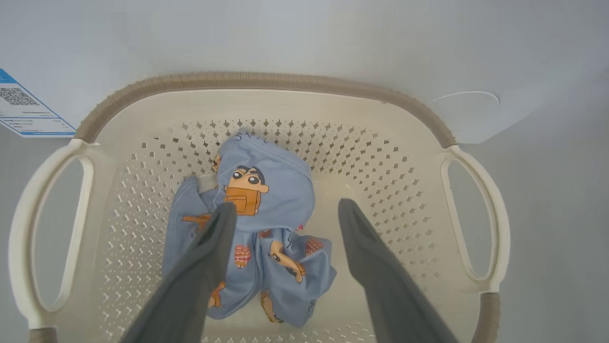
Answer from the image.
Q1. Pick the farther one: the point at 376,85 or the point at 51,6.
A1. The point at 376,85.

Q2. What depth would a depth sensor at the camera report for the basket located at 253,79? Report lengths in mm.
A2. 201 millimetres.

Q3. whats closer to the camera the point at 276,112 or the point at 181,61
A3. The point at 181,61.

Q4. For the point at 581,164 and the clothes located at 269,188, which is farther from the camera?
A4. The point at 581,164.

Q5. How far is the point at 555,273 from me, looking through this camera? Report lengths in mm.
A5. 306 millimetres.

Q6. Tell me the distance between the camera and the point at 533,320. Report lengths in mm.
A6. 282 millimetres.

